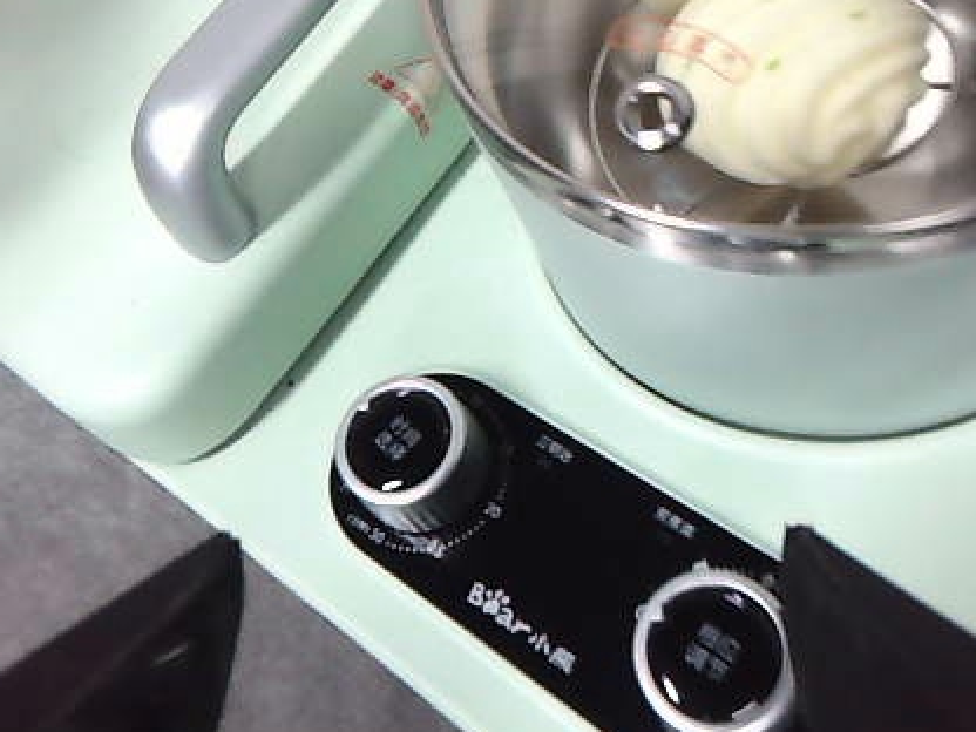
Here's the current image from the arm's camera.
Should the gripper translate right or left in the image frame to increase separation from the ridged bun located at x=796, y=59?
Left
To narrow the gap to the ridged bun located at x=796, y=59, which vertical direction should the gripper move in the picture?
Up
